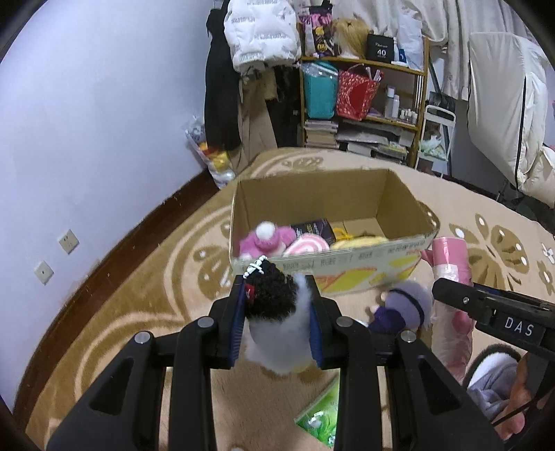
> Okay, the spot at 305,91 versus the spot at 351,148: which one's closer to the camera?
A) the spot at 351,148
B) the spot at 305,91
B
> depth from camera for the spot at 175,260
A) 1057 mm
B) 350 mm
C) 731 mm
D) 506 mm
B
> Which one is farther, camera-wise: the spot at 269,386 or the spot at 149,195?
A) the spot at 269,386
B) the spot at 149,195
B
> What's the camera's distance to the spot at 170,222?
A) 1163 mm
B) 703 mm
C) 424 mm
A
> Calculate the distance from the spot at 305,91 to the spot at 170,222.
A) 8803 mm
B) 2155 mm
C) 1066 mm
D) 4355 mm
C
> How far back from the lens is the spot at 261,128?
A) 1120 mm
B) 1617 mm
C) 776 mm
D) 2336 mm
A
